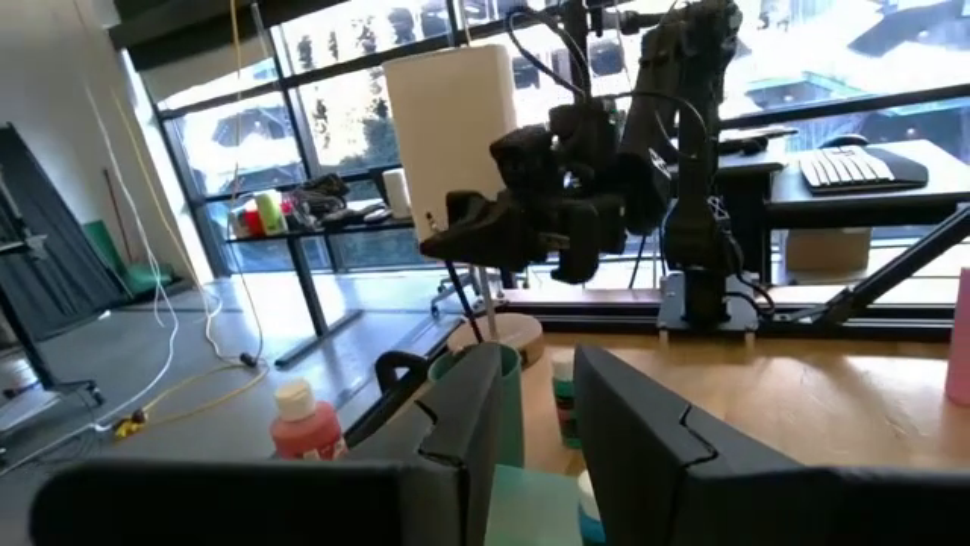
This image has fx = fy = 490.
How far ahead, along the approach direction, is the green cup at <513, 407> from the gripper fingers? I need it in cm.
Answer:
27.8 cm.
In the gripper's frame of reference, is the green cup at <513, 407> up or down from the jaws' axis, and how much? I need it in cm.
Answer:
20.4 cm down.
